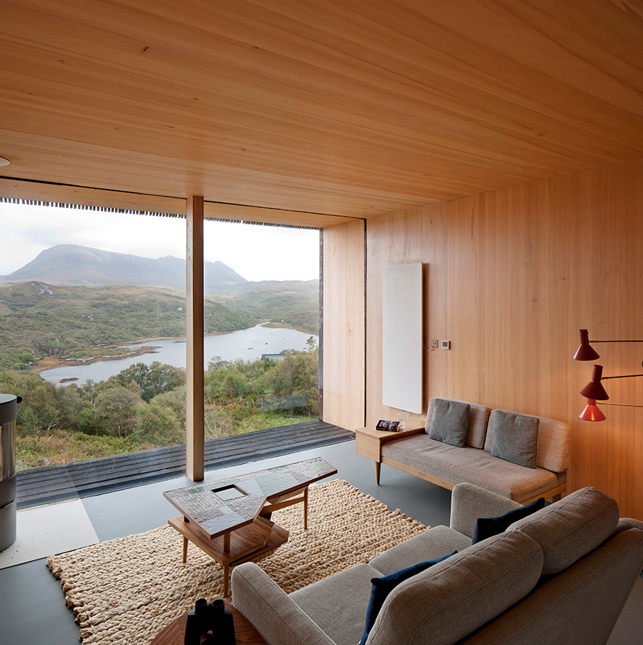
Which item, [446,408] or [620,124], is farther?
[446,408]

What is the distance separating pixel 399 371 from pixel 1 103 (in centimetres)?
422

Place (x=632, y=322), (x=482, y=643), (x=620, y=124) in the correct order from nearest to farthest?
(x=482, y=643), (x=620, y=124), (x=632, y=322)

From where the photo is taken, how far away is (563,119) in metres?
2.59

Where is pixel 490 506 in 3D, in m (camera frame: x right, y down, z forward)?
(0.93, 1.02, 2.61)

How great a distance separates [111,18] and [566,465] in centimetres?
391

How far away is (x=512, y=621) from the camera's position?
4.79ft

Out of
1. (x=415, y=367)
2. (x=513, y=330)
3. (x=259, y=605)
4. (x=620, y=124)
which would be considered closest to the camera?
(x=259, y=605)

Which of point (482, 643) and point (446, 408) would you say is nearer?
point (482, 643)

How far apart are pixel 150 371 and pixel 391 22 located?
397 cm

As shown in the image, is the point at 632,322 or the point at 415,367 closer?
the point at 632,322

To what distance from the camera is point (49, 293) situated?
4.32m

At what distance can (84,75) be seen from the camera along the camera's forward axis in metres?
2.08

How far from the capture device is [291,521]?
367cm

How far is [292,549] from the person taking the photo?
10.7 feet

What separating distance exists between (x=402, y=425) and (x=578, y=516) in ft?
11.1

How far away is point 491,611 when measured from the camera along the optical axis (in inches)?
57.2

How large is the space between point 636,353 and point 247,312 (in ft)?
12.7

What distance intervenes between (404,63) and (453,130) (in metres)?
0.89

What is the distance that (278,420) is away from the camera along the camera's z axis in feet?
19.4

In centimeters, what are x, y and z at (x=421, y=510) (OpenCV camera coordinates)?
(82, 153, 386)

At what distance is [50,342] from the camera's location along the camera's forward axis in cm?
429

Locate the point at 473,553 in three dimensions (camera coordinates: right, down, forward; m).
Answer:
(0.51, 0.78, 1.60)
